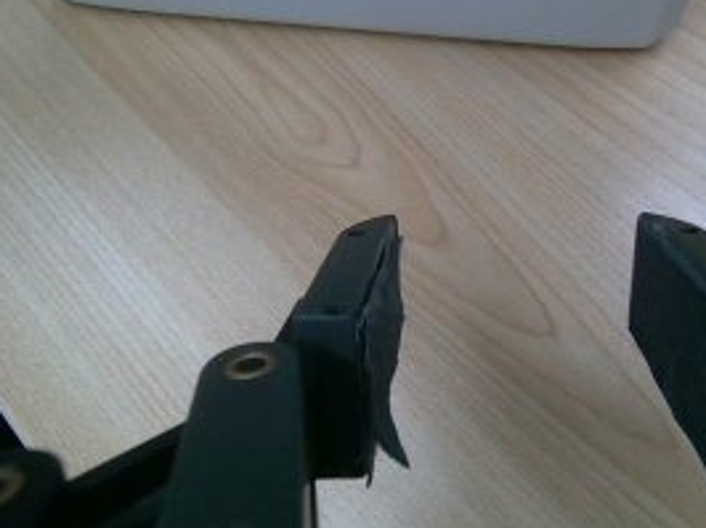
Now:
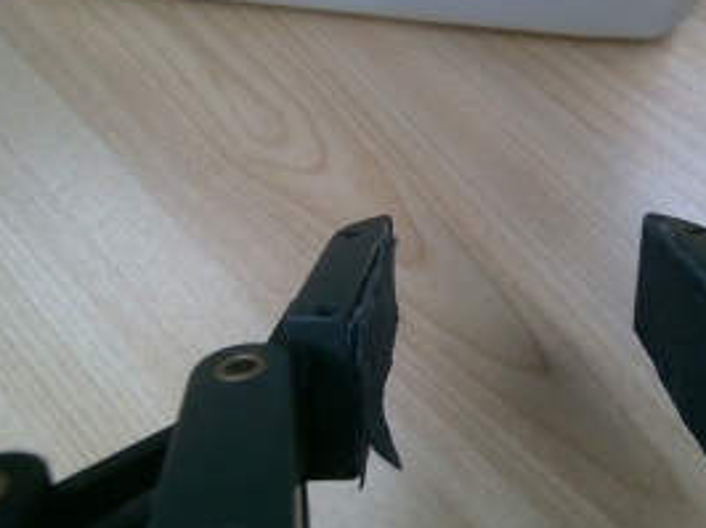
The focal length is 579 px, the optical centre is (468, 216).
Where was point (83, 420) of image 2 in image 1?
[153, 381]
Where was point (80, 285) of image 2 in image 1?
[149, 266]
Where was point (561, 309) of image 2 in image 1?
[566, 281]
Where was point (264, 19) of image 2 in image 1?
[305, 38]
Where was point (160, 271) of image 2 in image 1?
[217, 254]
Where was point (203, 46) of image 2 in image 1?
[252, 62]
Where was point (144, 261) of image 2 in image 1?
[203, 245]
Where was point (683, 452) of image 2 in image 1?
hidden
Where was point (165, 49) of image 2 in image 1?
[220, 65]
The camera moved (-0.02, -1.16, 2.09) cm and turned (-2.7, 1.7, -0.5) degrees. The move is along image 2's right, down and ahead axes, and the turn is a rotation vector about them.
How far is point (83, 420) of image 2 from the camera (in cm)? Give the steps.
Same point in image 1: (153, 381)
Lens distortion: small
Without the rotation = (153, 381) rotated by (2.7, -1.7, 0.5) degrees = (133, 352)
Disparity in y = 352 - 420 = -68 px
Pixels from centre = 352 - 216 = 136 px
Depth = (focal length × move down - pixels from centre × move ahead) / disparity = (579 × (-1.16) - 136 × 2.09) / (-68) = (-671.64 - 284.24) / (-68) = -955.88 / (-68) = 14.1 cm
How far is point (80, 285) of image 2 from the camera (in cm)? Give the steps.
Same point in image 1: (149, 266)
Lens distortion: small
Without the rotation = (149, 266) rotated by (2.7, -1.7, 0.5) degrees = (127, 236)
Disparity in y = 236 - 285 = -49 px
Pixels from centre = 236 - 216 = 20 px
Depth = (focal length × move down - pixels from centre × move ahead) / disparity = (579 × (-1.16) - 20 × 2.09) / (-49) = (-671.64 - 41.8) / (-49) = -713.44 / (-49) = 14.6 cm
